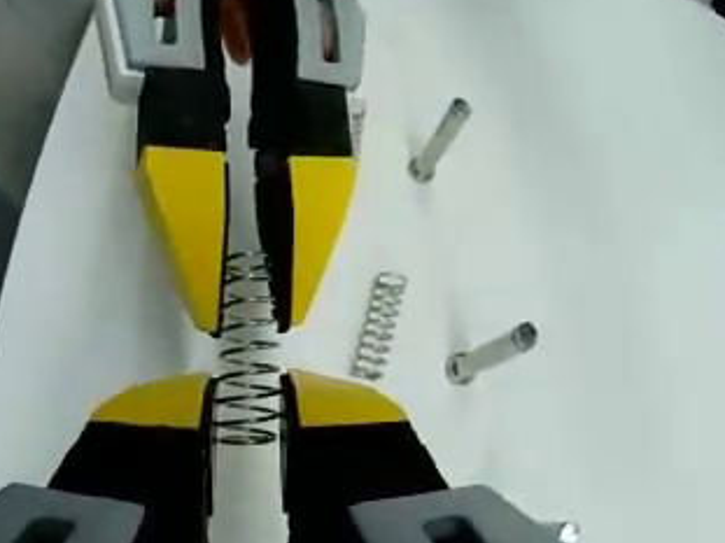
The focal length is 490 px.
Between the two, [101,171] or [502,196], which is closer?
[101,171]

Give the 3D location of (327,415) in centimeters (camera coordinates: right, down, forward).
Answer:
(-0.6, 2.9, 9.6)

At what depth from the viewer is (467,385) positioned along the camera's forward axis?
0.24 metres

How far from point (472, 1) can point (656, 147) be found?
0.22 metres

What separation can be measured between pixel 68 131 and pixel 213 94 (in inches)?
6.47

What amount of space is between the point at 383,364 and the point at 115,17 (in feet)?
0.60

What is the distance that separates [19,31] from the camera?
8.27 inches

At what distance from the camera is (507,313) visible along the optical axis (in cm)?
26.6

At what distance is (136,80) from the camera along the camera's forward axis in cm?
10.8

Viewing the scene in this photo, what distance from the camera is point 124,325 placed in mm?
200

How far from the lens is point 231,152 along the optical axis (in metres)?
0.25

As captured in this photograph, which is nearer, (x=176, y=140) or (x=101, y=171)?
(x=176, y=140)

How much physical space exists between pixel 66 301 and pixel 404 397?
161 millimetres

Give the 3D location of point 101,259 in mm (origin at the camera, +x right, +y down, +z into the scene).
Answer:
(-119, -2, 207)

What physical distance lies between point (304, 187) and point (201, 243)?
31 millimetres

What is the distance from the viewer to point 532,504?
22.6 cm

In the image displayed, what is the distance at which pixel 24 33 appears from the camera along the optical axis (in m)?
0.21

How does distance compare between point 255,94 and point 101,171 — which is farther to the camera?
point 101,171

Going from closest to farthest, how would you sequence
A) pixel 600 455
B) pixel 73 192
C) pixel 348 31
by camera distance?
1. pixel 348 31
2. pixel 73 192
3. pixel 600 455

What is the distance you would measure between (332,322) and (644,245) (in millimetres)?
246

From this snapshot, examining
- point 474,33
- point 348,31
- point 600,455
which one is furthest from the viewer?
point 474,33

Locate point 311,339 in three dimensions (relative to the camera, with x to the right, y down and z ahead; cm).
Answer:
(-2.2, 3.1, 22.6)

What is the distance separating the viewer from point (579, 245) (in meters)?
0.30
